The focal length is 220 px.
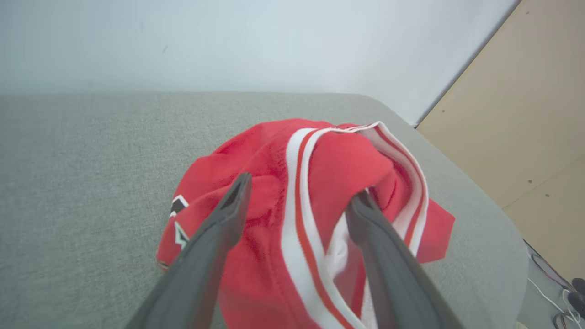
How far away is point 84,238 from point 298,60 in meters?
0.54

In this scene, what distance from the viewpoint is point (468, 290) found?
266 mm

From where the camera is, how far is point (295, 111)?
39.0cm

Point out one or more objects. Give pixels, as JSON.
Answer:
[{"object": "red garment", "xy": [329, 165]}]

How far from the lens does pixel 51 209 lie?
0.14 metres

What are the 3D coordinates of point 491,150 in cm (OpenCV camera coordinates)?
(87.0, -10.7, 95.5)

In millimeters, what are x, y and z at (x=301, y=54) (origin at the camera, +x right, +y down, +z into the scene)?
(18, -295, 540)

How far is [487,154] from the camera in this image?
38.02 inches

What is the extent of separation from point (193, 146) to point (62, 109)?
0.444 feet

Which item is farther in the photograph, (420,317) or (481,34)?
(481,34)

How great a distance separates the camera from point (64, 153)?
0.18 meters

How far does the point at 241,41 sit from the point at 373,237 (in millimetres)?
489

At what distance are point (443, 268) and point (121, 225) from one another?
1.115 feet

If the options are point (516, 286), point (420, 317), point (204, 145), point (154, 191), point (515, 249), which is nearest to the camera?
point (420, 317)

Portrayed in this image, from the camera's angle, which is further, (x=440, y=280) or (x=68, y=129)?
(x=440, y=280)

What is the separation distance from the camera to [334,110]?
1.513 ft

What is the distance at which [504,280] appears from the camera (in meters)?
0.31

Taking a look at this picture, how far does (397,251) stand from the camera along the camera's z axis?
0.07 meters
